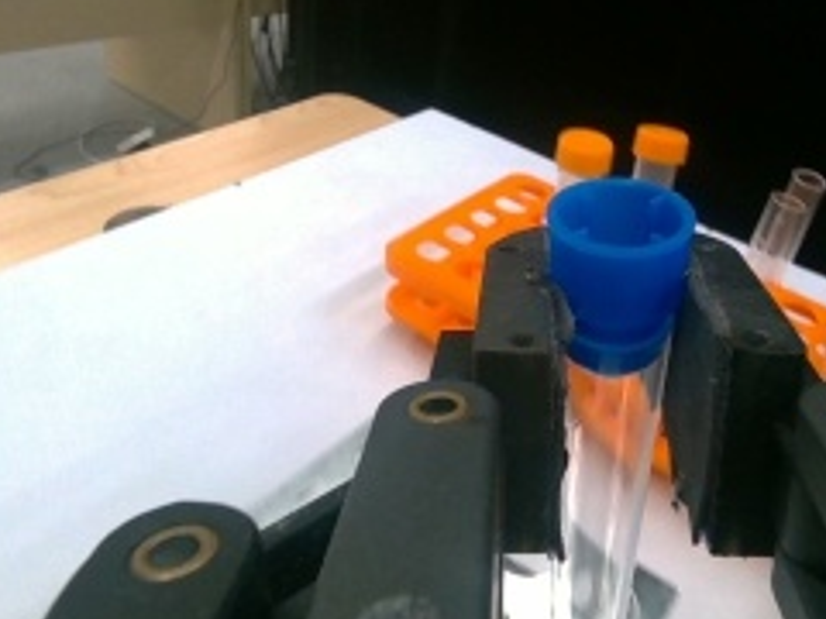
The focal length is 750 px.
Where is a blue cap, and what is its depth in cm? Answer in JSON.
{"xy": [624, 221], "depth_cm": 11.5}
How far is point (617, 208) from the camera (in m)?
0.114
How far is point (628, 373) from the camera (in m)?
0.102
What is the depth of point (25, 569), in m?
0.244
